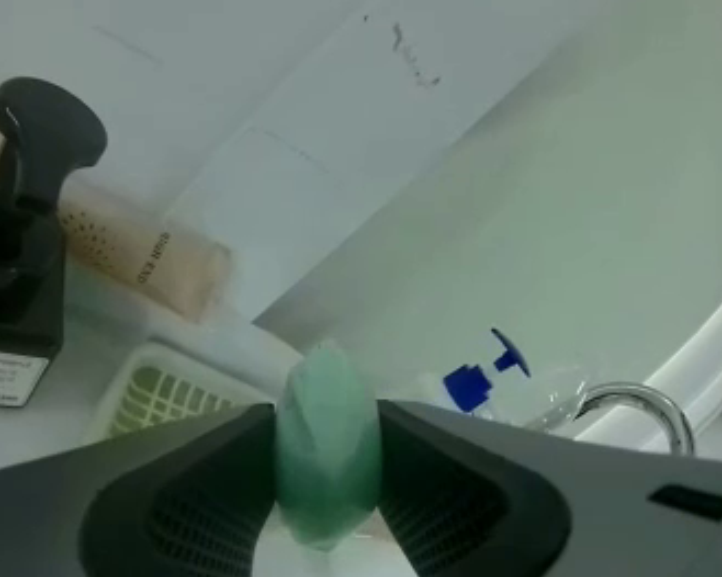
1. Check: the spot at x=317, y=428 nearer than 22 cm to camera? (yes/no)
Yes
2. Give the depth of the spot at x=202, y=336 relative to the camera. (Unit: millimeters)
~193 mm
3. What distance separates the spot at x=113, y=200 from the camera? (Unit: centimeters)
~14.9 cm
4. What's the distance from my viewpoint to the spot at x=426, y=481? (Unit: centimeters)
~7.6 cm
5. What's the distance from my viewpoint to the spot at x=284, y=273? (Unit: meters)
~0.214 m
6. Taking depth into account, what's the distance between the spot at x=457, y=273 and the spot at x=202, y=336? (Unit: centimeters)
~38.5 cm
